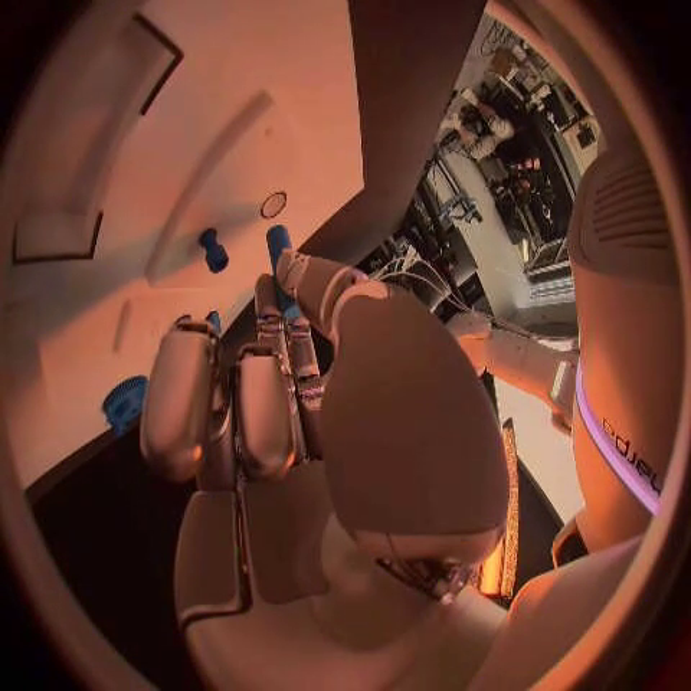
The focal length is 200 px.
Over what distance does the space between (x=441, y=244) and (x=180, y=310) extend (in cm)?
64.1

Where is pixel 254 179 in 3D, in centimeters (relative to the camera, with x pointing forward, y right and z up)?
(9.6, -5.4, 8.1)

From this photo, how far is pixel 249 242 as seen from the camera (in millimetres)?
144

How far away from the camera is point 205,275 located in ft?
0.424

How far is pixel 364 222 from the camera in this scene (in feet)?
1.078

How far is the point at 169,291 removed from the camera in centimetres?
10.7

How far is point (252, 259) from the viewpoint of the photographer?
0.558 feet

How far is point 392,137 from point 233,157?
160mm

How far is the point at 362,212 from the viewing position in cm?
27.7

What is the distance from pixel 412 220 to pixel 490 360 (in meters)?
0.381

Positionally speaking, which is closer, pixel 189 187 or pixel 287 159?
pixel 189 187

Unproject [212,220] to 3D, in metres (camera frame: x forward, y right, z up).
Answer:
(0.094, -0.078, 0.060)

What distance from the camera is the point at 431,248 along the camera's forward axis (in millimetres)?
538

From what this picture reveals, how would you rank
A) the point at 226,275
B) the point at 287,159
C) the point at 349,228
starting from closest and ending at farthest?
the point at 287,159 < the point at 226,275 < the point at 349,228

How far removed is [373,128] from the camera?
12.6 centimetres

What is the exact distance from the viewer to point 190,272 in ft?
0.369

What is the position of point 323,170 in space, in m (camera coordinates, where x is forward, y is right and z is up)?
(0.138, -0.015, 0.117)

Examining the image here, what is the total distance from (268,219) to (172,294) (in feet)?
0.293

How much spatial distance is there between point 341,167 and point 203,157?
0.125 meters

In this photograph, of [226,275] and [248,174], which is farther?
[226,275]

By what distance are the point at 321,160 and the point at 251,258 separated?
95 millimetres

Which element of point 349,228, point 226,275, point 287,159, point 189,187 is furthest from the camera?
point 349,228

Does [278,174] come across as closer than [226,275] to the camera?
Yes
